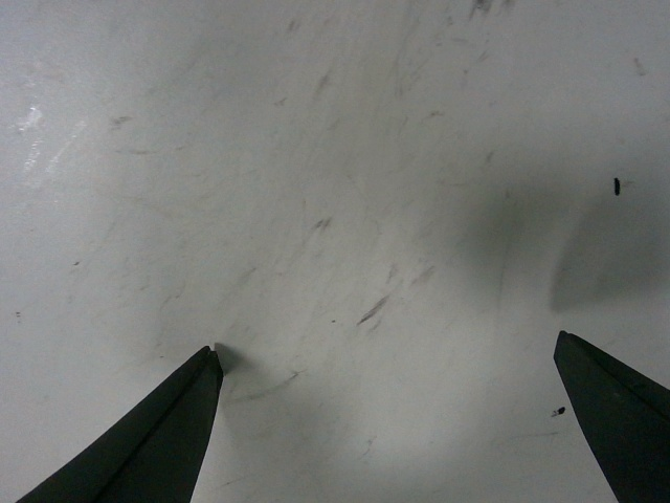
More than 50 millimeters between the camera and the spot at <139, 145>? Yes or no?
Yes
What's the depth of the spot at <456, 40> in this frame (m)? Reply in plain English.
Seen from the camera, the spot at <456, 40> lies at a depth of 0.09 meters.
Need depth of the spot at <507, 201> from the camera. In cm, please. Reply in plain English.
Measured from the camera, the spot at <507, 201> is 10 centimeters away.
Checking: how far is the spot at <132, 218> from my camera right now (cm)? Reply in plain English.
Measured from the camera, the spot at <132, 218> is 9 centimeters away.
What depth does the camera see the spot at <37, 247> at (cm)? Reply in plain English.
The spot at <37, 247> lies at roughly 9 centimeters from the camera.
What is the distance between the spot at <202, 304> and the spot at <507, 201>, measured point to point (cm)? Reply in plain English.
Between the spot at <202, 304> and the spot at <507, 201>, the distance is 8 centimeters.
